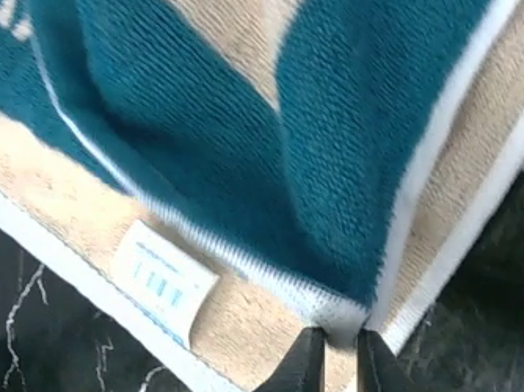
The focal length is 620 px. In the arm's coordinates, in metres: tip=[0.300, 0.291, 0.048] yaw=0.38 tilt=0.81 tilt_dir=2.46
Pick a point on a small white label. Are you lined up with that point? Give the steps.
Small white label: pixel (171, 283)
Where the gripper would land if lowered straight down: (342, 343)
Gap right in the image ≈ -0.071 m
Gap up in the image ≈ 0.006 m
Image right, in the arm's axes = (cos(yaw), sin(yaw)) = (cos(0.38), sin(0.38)) = (0.929, 0.371)
Image up, in the arm's axes = (-sin(yaw), cos(yaw)) = (-0.371, 0.929)
Move = gap right · image right + gap up · image up = -0.071 · (0.929, 0.371) + 0.006 · (-0.371, 0.929) = (-0.068, -0.021) m
Target = tip + move = (0.300, 0.291) + (-0.068, -0.021) = (0.232, 0.270) m
Distance to move = √((-0.068)² + (-0.021)²) = 0.071 m
Lined up (within 0.02 m)? 0.071 ≥ 0.02, so no
